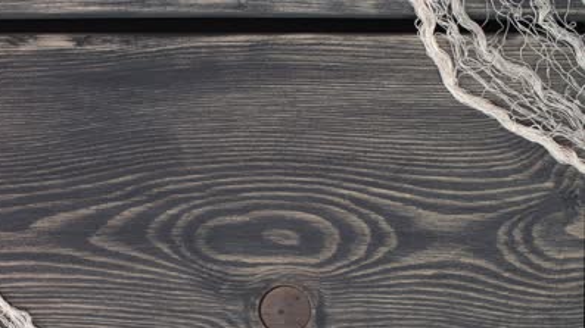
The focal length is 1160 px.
Question: Guess how far the round wood knot seen at (285,309) is from the lens. Report lengths in mm. Reply in plain English.
Answer: The photo places the round wood knot seen at (285,309) at a depth of 559 millimetres.

